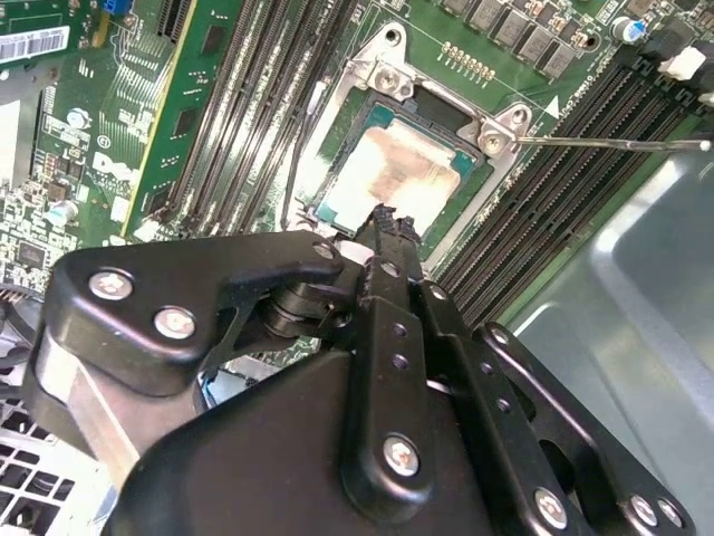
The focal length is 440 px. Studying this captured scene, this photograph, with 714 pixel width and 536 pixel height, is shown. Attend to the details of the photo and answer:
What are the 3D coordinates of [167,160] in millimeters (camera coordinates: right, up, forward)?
(-67, 38, 159)

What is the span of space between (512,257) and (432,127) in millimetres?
72

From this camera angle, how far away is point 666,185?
17.6 cm

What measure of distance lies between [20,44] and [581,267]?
213 millimetres

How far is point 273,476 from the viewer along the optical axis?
0.057 meters

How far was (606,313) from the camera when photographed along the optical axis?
0.575 ft

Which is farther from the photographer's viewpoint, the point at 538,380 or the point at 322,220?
the point at 322,220

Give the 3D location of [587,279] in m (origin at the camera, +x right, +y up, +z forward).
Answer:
(0.101, -0.006, 0.191)

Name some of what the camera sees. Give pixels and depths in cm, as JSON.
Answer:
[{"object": "thin metal lever", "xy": [615, 144], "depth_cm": 12.4}, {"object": "cpu", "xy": [391, 173], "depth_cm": 17.3}]

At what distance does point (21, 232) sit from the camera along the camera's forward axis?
0.201 metres

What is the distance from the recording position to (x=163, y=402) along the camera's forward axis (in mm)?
66

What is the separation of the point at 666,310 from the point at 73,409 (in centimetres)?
17.5

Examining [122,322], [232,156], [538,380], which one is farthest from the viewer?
[232,156]

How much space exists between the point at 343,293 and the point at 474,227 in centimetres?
10.4

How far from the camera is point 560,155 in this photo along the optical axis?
0.570 ft

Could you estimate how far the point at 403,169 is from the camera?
17.2cm

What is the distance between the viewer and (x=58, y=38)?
12.6cm

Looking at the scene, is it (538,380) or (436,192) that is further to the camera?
(436,192)
